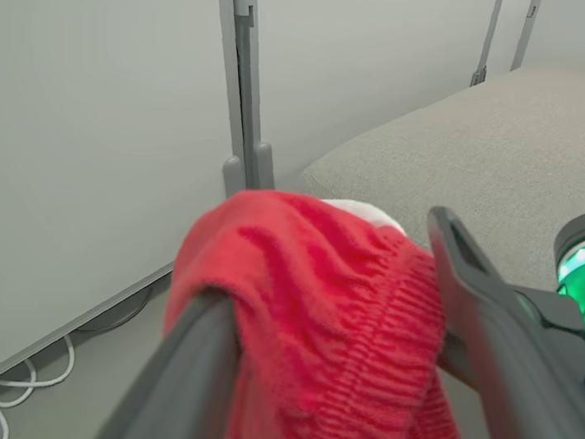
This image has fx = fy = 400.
which is deeper pixel <559, 79> or pixel <14, 262> Answer: Pixel <559, 79>
which is deeper pixel <38, 110> or pixel <478, 221> Answer: Pixel <38, 110>
which is deeper pixel <159, 2> or pixel <368, 50> Answer: Pixel <368, 50>
